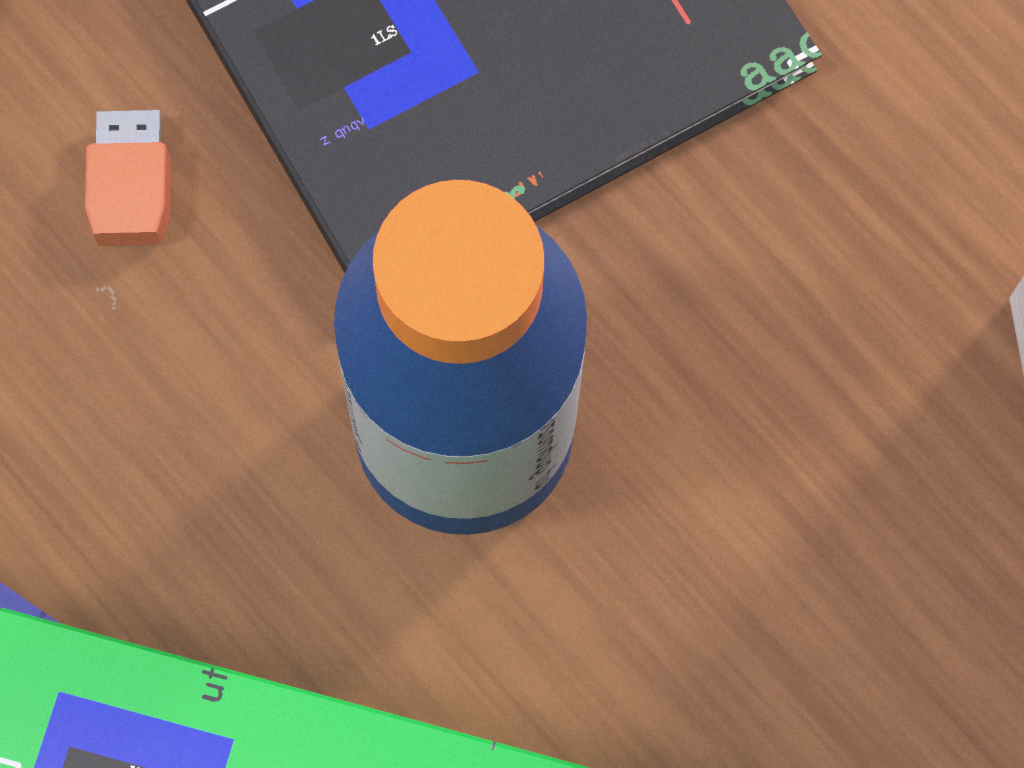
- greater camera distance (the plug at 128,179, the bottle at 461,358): plug
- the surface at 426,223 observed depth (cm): 42.5
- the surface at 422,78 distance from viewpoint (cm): 54.0
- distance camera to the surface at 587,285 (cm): 53.6
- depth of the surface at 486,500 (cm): 49.2
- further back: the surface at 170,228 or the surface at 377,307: surface at 170,228
